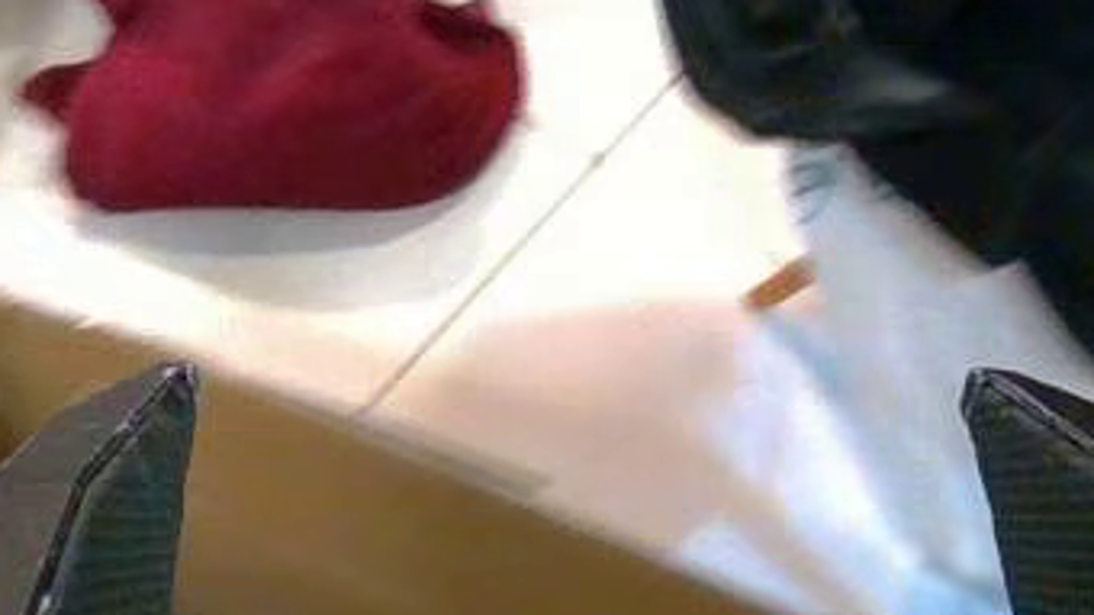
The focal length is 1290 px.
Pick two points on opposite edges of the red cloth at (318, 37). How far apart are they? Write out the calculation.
Physical size ≈ 33.2 cm
Edges: (114, 37), (509, 37)
Size in the image = 509 − 114 = 395 px
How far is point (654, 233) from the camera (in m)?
1.055
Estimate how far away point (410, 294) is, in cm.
100.1
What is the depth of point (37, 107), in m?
1.059
